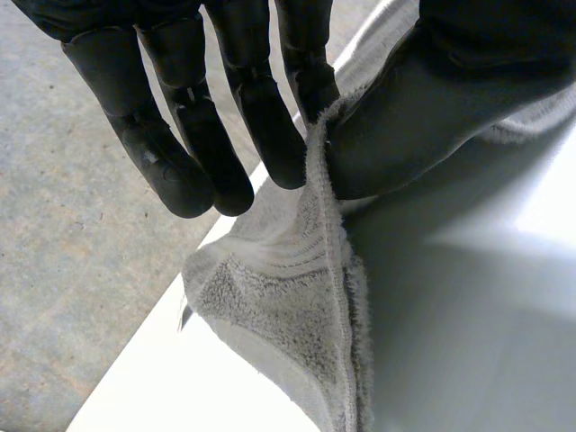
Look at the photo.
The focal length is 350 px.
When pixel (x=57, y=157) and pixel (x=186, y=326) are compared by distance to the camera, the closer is pixel (x=186, y=326).
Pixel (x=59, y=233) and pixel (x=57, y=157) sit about 113mm from each other.
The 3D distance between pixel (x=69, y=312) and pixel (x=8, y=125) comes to 282mm.
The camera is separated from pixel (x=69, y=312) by 527mm.
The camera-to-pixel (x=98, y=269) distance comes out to 541mm.
